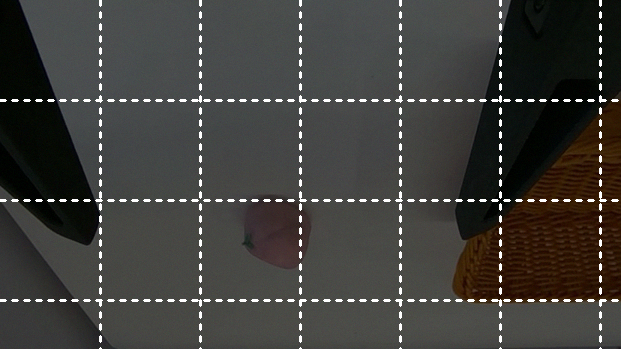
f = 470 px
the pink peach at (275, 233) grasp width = 5.4cm
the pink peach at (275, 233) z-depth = 37.5cm
